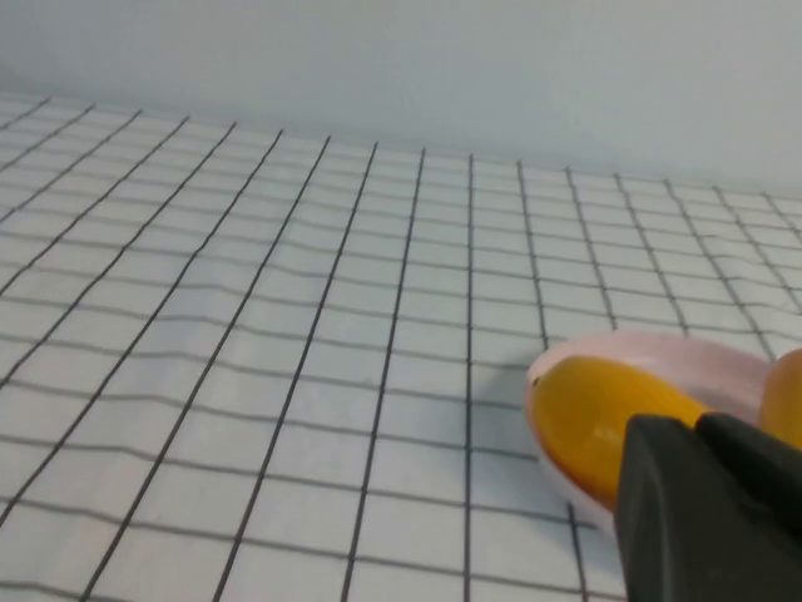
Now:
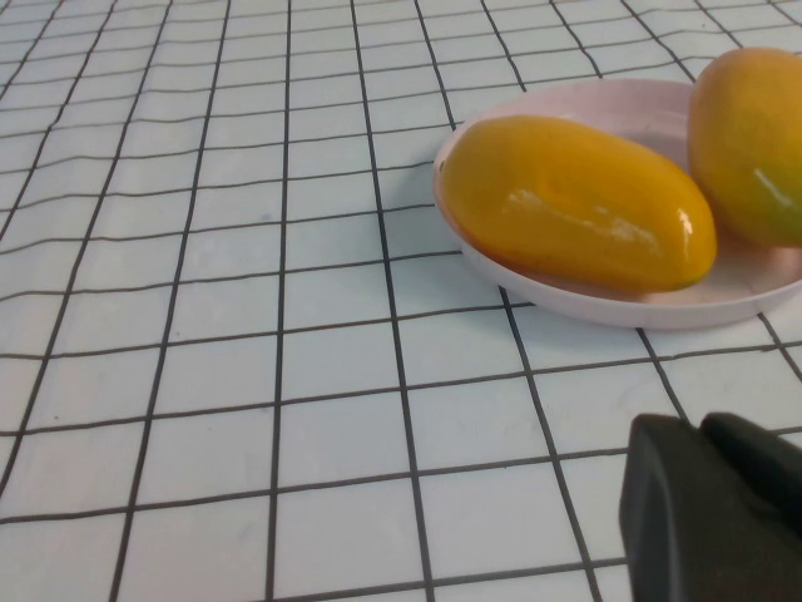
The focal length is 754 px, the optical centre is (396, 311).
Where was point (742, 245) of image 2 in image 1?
hidden
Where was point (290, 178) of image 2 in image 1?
[393, 350]
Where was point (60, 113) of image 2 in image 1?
[206, 242]
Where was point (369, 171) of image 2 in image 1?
[464, 361]
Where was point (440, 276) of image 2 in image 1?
[514, 477]
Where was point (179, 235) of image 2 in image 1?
[290, 377]
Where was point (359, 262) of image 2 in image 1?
[443, 444]
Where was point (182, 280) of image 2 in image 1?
[286, 419]
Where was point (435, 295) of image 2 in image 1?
[508, 493]
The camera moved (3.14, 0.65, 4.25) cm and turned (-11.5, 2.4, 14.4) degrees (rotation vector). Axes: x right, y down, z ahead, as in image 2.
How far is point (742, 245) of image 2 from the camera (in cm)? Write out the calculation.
Match in image 1: hidden, so can't triangulate
Estimated depth ≈ 32.5 cm
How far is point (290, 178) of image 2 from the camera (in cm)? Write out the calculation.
Match in image 1: (393, 350)
Lens distortion: small
Without the rotation = (393, 350) rotated by (11.5, -2.4, -14.4) degrees = (352, 203)
Parallax in x = 352 - 290 = 62 px
Pixels from centre = 352 - 396 = -44 px
Depth = (focal length * move right - pixels from centre * move ahead) / parallax = (754 * 3.14 - (-44) * 4.25) / 62 = (2367.56 - (-187)) / 62 = 2554.56 / 62 = 41.2 cm
